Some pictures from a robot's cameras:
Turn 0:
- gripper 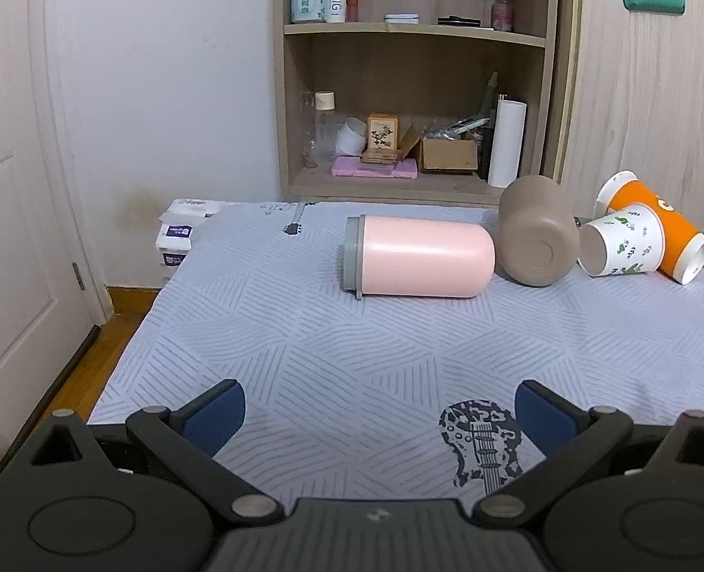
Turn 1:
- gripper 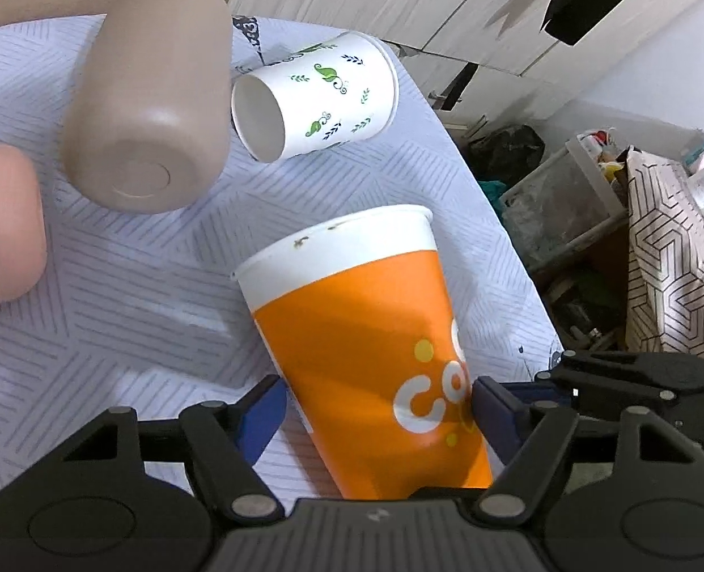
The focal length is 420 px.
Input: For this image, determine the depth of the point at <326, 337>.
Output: About 13.9 centimetres from the camera.
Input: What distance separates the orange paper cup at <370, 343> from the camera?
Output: The orange paper cup at <370, 343> sits about 13.7 centimetres away.
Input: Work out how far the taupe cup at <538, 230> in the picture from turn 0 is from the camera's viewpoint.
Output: Roughly 32.2 centimetres from the viewpoint.
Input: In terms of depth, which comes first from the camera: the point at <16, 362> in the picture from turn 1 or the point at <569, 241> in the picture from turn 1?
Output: That would be the point at <16, 362> in the picture from turn 1.
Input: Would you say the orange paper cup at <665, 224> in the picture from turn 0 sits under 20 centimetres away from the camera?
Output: No
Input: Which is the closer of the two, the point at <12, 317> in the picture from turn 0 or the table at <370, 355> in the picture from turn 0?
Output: That's the table at <370, 355> in the picture from turn 0.
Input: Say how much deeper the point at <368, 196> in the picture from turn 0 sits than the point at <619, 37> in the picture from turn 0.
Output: Roughly 26.9 centimetres farther from the camera.
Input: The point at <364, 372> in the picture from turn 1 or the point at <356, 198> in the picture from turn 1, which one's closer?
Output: It looks like the point at <364, 372> in the picture from turn 1 is nearer.
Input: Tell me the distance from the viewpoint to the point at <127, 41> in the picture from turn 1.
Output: It's about 13.4 centimetres away.
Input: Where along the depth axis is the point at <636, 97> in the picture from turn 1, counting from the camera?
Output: The point at <636, 97> in the picture from turn 1 sits about 97.6 centimetres away.
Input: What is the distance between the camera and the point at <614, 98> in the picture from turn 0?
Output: Depth: 57.2 centimetres.
